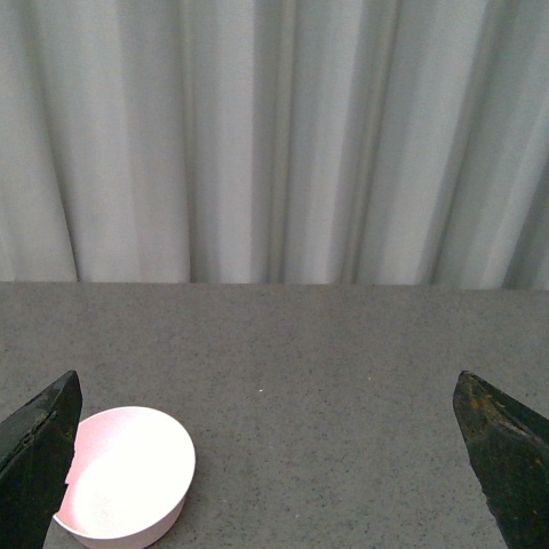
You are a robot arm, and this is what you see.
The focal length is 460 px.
How far would my fingertips travel in a straight line to get to the bowl at (130,474)? Use inches.

The gap is 14 in.

